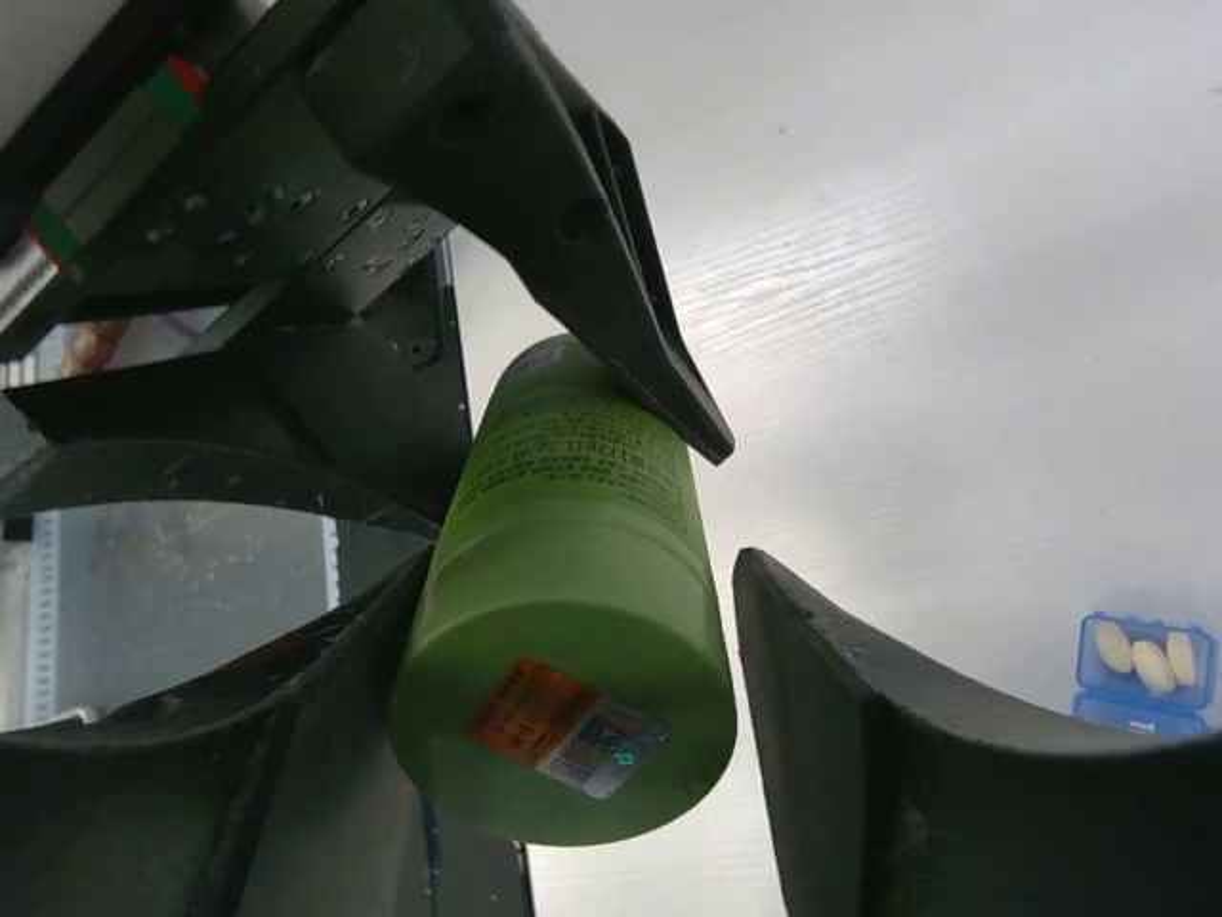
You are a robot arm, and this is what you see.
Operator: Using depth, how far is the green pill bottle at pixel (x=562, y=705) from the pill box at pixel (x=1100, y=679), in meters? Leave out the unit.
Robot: 0.257
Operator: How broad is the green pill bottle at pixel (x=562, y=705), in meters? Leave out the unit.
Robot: 0.045
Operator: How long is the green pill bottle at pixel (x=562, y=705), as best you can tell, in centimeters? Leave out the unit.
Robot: 7.8
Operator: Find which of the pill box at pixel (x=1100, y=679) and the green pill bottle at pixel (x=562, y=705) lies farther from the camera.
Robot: pill box
